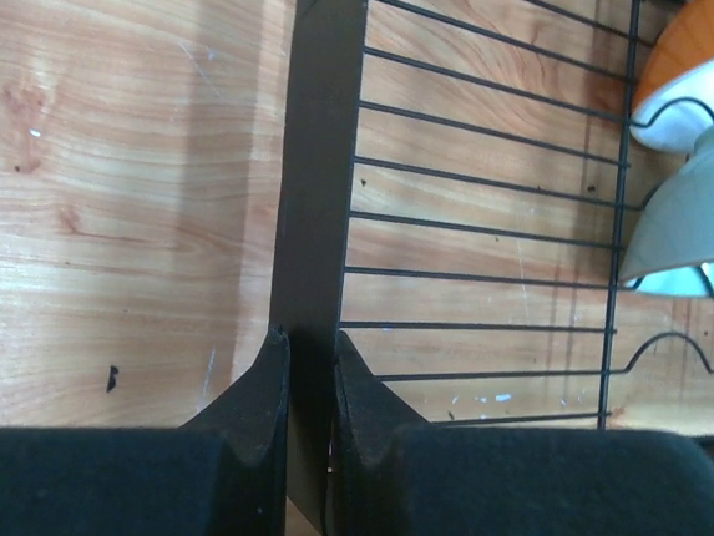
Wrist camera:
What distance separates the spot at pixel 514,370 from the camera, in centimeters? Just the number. 24.2
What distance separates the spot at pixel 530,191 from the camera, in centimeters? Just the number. 24.2
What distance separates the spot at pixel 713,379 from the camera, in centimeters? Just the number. 31.8
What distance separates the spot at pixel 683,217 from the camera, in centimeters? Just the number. 22.6
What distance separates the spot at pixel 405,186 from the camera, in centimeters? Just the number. 21.1
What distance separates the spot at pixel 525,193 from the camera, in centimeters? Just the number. 24.2
